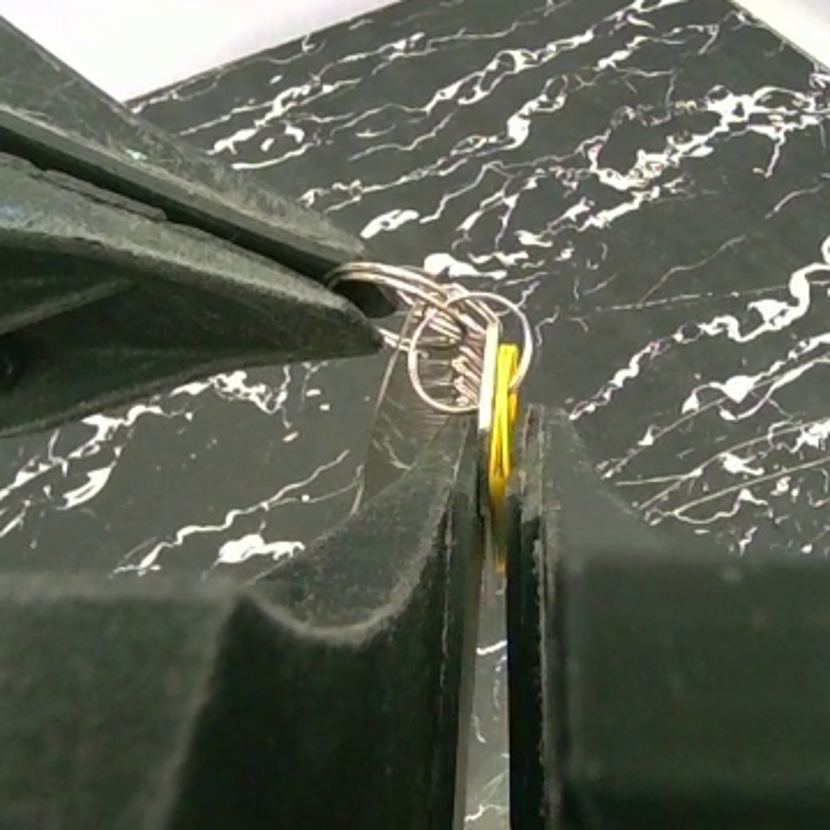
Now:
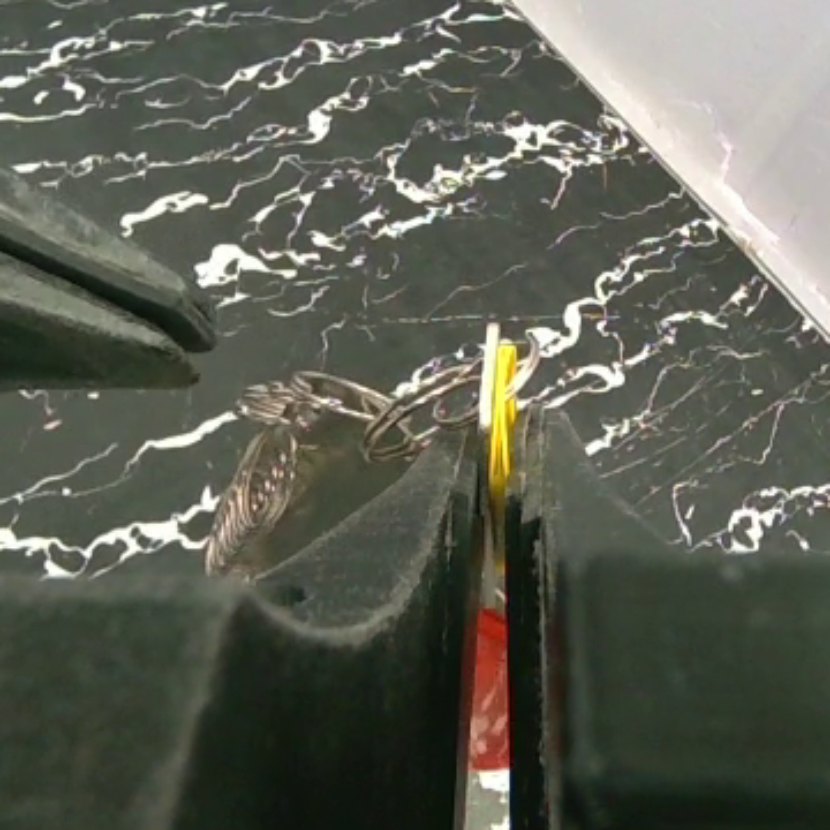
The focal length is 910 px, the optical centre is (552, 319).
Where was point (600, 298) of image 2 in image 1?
[829, 263]
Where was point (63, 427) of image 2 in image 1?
[300, 439]
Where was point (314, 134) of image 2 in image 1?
[514, 139]
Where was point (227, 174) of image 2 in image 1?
[434, 188]
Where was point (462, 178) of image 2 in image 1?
[667, 160]
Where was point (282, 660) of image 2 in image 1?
on the gripper
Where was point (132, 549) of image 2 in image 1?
hidden
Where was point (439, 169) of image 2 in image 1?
[642, 154]
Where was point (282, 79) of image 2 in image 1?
[480, 92]
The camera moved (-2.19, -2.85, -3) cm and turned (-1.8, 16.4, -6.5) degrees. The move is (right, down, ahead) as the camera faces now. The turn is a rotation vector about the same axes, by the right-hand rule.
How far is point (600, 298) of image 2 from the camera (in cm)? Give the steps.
In image 1: (829, 263)
Lens distortion: small
Corrected for the turn = (829, 263) rotated by (1.8, -16.4, 6.5) degrees = (567, 253)
Disparity in y = 253 - 298 = -45 px
Pixels from centre = 253 - 319 = -66 px
Depth = (focal length * move down - pixels from centre * move ahead) / disparity = (910 * (-2.85) - (-66) * (-3)) / (-45) = (-2593.5 - 198) / (-45) = -2791.5 / (-45) = 62.0 cm
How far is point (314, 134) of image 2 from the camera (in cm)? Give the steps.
In image 1: (514, 139)
Lens distortion: small
Corrected for the turn = (514, 139) rotated by (1.8, -16.4, 6.5) degrees = (266, 80)
Disparity in y = 80 - 134 = -54 px
Pixels from centre = 80 - 319 = -239 px
Depth = (focal length * move down - pixels from centre * move ahead) / disparity = (910 * (-2.85) - (-239) * (-3)) / (-54) = (-2593.5 - 717) / (-54) = -3310.5 / (-54) = 61.3 cm
